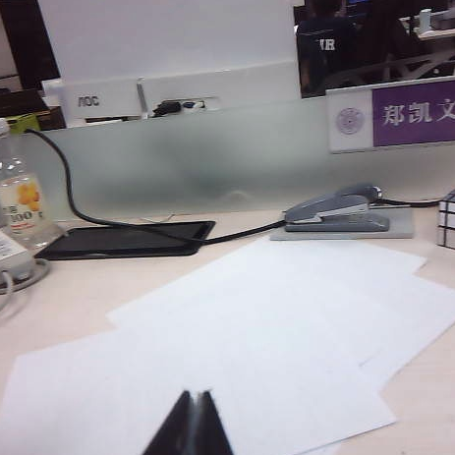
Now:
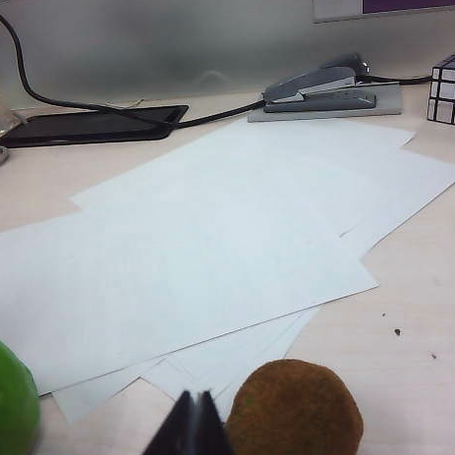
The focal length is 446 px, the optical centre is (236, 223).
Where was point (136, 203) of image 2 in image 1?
[166, 322]
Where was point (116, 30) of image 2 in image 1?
[153, 156]
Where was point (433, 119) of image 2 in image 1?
[443, 245]
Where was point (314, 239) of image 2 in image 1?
[335, 368]
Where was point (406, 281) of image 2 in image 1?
[424, 418]
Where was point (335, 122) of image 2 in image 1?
[351, 244]
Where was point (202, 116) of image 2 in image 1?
[228, 233]
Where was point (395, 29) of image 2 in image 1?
[403, 160]
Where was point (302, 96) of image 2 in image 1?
[320, 218]
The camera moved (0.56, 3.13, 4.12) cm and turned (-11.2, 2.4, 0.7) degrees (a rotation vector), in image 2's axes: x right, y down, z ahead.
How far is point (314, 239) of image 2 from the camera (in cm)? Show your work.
Match in image 1: (335, 368)
Lens distortion: small
Without the rotation = (335, 368) rotated by (11.2, -2.4, -0.7) degrees = (313, 274)
Disparity in y = 274 - 239 = 35 px
Pixels from centre = 274 - 223 = 51 px
Depth = (focal length * move down - pixels from centre * move ahead) / disparity = (446 * 3.13 - 51 * 4.12) / 35 = (1395.98 - 210.12) / 35 = 1185.86 / 35 = 33.9 cm
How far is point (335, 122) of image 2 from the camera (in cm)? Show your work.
Match in image 1: (351, 244)
Lens distortion: small
Without the rotation = (351, 244) rotated by (11.2, -2.4, -0.7) degrees = (332, 155)
Disparity in y = 155 - 122 = 33 px
Pixels from centre = 155 - 223 = -68 px
Depth = (focal length * move down - pixels from centre * move ahead) / disparity = (446 * 3.13 - (-68) * 4.12) / 33 = (1395.98 - (-280.16)) / 33 = 1676.14 / 33 = 50.8 cm
